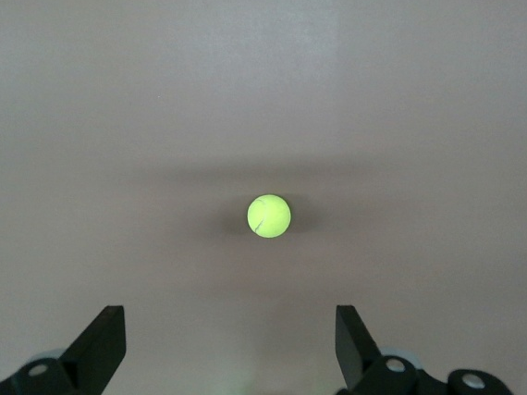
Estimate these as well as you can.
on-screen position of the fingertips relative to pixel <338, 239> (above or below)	below
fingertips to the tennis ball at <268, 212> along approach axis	35 cm
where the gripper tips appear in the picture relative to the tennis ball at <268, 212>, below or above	below
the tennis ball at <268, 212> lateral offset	right: 3 cm
